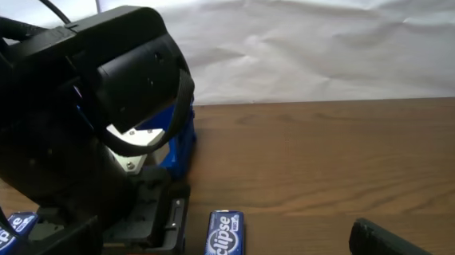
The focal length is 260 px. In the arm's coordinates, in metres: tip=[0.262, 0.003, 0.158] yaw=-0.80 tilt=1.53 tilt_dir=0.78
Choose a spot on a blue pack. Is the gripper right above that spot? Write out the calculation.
Blue pack: pixel (1, 243)
Going straight down, the gripper lands: below the picture
Error right in the picture ≈ -0.253 m
Error up in the picture ≈ 0.105 m
Picture right, in the arm's axes = (cos(yaw), sin(yaw)) = (cos(-0.80), sin(-0.80)) = (0.697, -0.717)
Picture up, in the arm's axes = (-sin(yaw), cos(yaw)) = (0.717, 0.697)
Move = error right × picture right + error up × picture up = -0.253 × (0.697, -0.717) + 0.105 × (0.717, 0.697) = (-0.101, 0.255) m
New position = tip + move = (0.262, 0.003) + (-0.101, 0.255) = (0.161, 0.258) m
Distance to move = √((-0.101)² + 0.255²) = 0.274 m
Lined up (within 0.02 m)? 0.274 ≥ 0.02, so no
